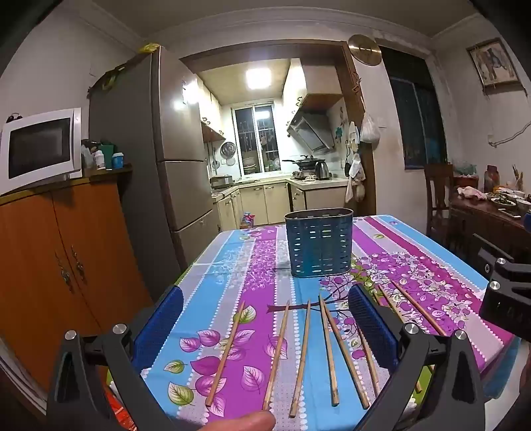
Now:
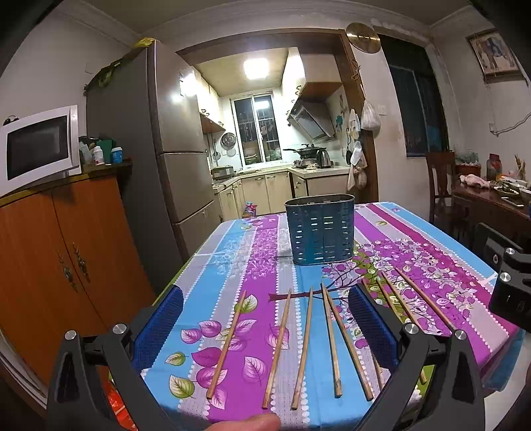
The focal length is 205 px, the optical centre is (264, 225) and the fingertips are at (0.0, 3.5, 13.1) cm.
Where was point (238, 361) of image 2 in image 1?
[237, 370]
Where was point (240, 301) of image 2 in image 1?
[239, 312]
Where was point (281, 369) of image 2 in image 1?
[280, 378]
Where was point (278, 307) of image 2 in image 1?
[276, 318]
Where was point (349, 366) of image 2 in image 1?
[346, 376]
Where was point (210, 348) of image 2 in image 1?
[209, 357]
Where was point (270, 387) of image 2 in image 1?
[268, 395]
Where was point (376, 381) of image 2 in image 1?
[372, 390]
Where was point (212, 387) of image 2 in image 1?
[211, 395]
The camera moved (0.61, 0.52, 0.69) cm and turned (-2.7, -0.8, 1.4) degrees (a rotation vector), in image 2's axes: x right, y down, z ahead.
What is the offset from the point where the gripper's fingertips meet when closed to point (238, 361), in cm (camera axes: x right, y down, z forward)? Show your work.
Match in image 1: (237, 370)
Lens distortion: too large to triangulate
Depth by eye ≈ 23.9 cm
Right of the camera ≈ -3.7 cm
Down from the camera ≈ 19.0 cm
From the fingertips = (right, down, depth) - fingertips = (-3.7, 19.0, 23.9) - (0.0, 3.5, 13.1) = (-3.7, 15.5, 10.8) cm
Would the fingertips close on that exact spot? no
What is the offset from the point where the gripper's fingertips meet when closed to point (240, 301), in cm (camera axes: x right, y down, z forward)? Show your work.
Match in image 1: (239, 312)
Lens distortion: small
With the camera's turn undone = (239, 312) rotated by (2.7, 0.8, -1.4) degrees = (244, 301)
Shift in x = 244 - 240 = 4 px, too small to triangulate
Depth by eye ≈ 37.1 cm
Right of the camera ≈ -4.6 cm
Down from the camera ≈ 14.5 cm
From the fingertips = (right, down, depth) - fingertips = (-4.6, 14.5, 37.1) - (0.0, 3.5, 13.1) = (-4.6, 11.0, 24.0) cm
Would the fingertips close on that exact spot? no
